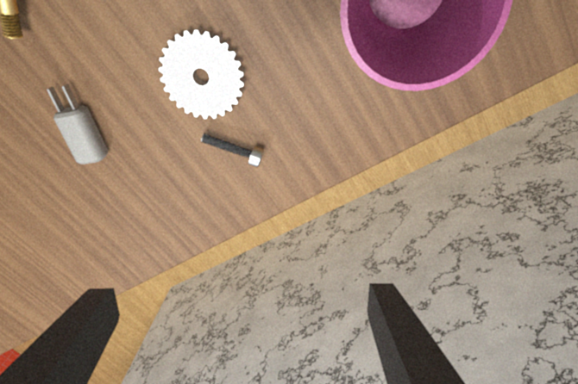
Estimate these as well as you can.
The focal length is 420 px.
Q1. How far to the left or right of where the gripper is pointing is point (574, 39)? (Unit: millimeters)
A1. 188 to the right

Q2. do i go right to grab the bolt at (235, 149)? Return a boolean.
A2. False

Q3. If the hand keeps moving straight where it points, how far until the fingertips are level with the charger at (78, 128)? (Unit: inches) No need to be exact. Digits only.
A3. 9

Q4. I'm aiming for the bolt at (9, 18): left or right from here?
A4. left

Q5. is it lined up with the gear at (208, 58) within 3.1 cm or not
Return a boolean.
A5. False

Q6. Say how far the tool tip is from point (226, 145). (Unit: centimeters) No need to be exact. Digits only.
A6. 23

